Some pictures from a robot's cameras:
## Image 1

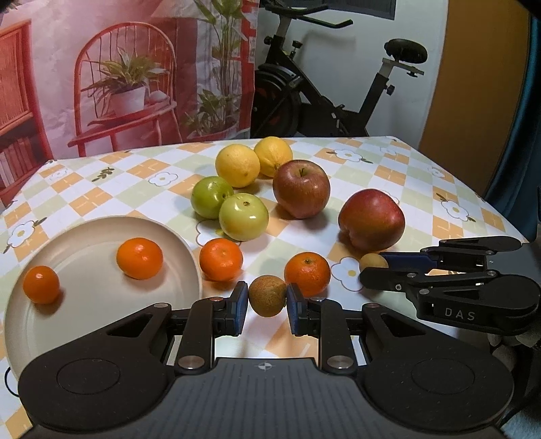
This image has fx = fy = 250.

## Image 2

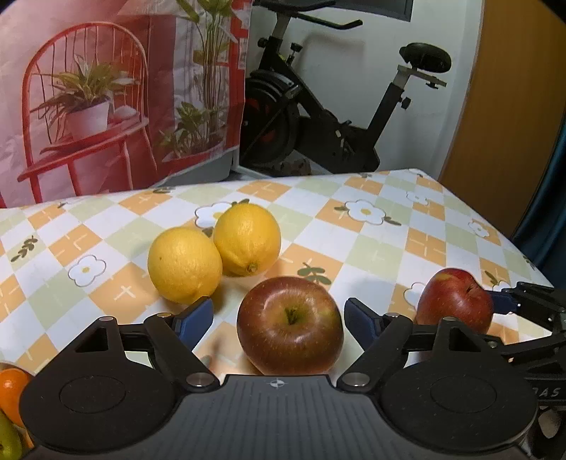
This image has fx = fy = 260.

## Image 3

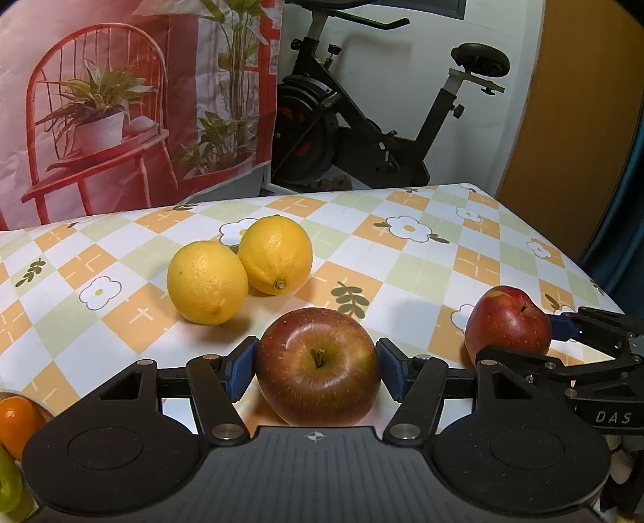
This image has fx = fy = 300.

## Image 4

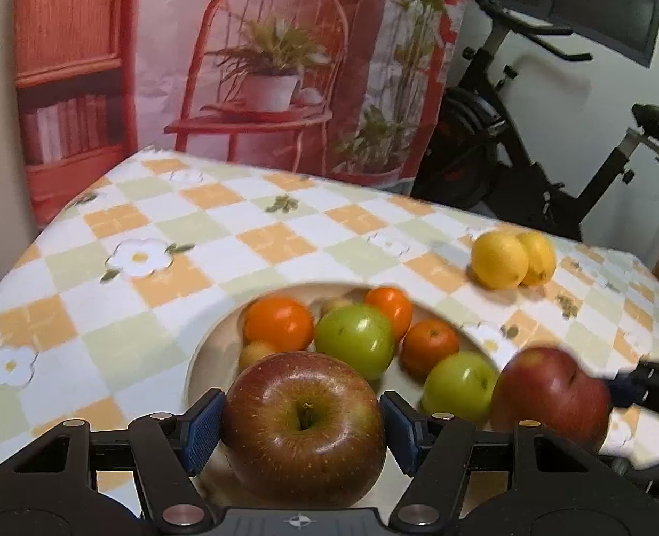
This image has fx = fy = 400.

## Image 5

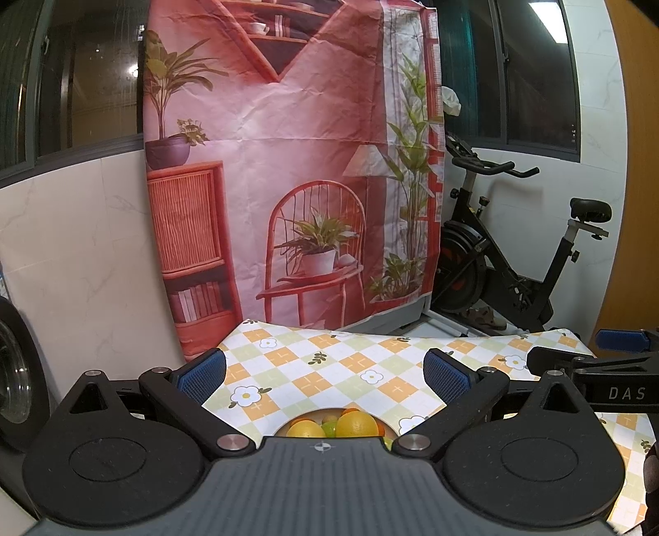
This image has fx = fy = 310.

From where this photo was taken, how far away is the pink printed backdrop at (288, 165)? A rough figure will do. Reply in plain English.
Looks like 921 millimetres.
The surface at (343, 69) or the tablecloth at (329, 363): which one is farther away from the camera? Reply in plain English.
Farther: the surface at (343, 69)
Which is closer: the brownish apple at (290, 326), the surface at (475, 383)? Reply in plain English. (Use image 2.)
The surface at (475, 383) is closest.
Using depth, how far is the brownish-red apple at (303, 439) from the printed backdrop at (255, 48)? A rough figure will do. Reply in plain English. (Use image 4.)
I get 821 millimetres.
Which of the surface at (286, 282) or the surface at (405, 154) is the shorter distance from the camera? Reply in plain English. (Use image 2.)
The surface at (286, 282) sits closer.
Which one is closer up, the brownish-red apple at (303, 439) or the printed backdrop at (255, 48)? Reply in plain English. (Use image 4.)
The brownish-red apple, it seems.
